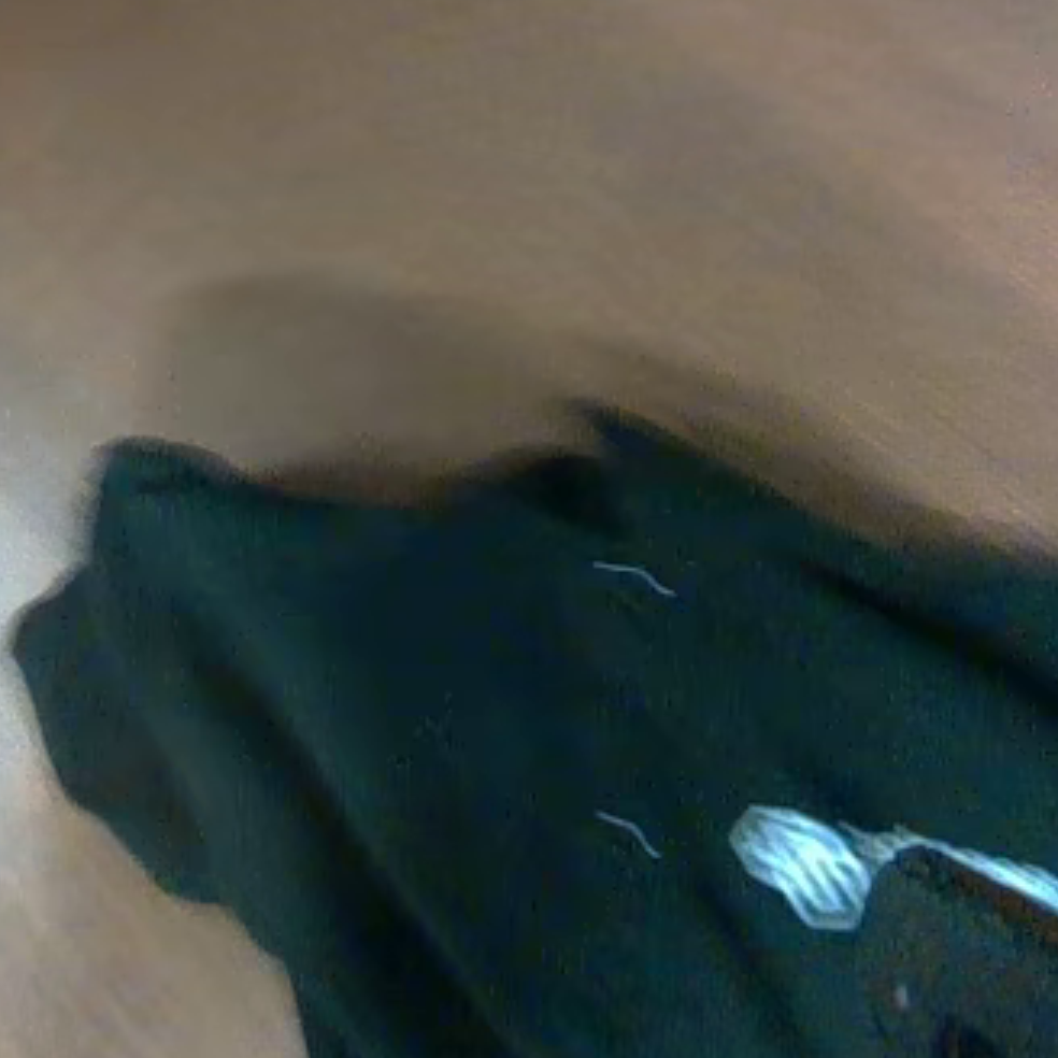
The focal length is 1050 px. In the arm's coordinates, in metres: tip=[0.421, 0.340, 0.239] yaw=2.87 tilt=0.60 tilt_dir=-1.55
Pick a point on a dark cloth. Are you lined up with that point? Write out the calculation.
Dark cloth: at (362, 695)
Spot straight below the gripper: (520, 744)
Error right in the picture ~ -0.045 m
Error up in the picture ~ 0.013 m
Picture right, in the arm's axes = (cos(yaw), sin(yaw)) = (cos(2.87), sin(2.87)) = (-0.963, 0.268)
Picture up, in the arm's axes = (-sin(yaw), cos(yaw)) = (-0.268, -0.963)
Move = error right * picture right + error up * picture up = -0.045 * (-0.963, 0.268) + 0.013 * (-0.268, -0.963) = (0.040, -0.025) m
Target = tip + move = (0.421, 0.340) + (0.040, -0.025) = (0.461, 0.315) m
Distance to move = sqrt(0.040**2 + (-0.025)**2) = 0.047 m
Lined up (within 0.02 m)? 0.047 >= 0.02, so no
